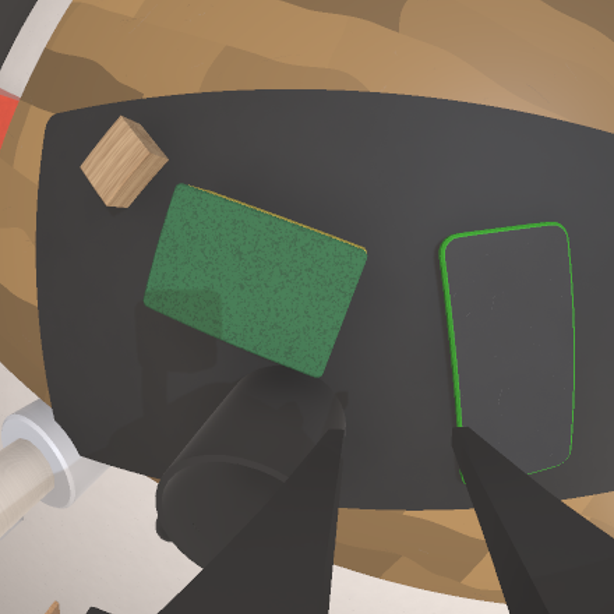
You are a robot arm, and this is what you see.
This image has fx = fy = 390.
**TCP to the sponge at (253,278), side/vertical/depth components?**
The fingertips need to go 0.061 m left, 0.046 m up and 0.056 m forward.

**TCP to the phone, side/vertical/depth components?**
The fingertips need to go 0.072 m right, 0.008 m up and 0.090 m forward.

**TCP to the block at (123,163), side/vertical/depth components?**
The fingertips need to go 0.143 m left, 0.108 m up and 0.069 m forward.

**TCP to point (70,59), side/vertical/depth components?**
The fingertips need to go 0.225 m left, 0.203 m up and 0.092 m forward.

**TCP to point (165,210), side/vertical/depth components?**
The fingertips need to go 0.128 m left, 0.083 m up and 0.094 m forward.

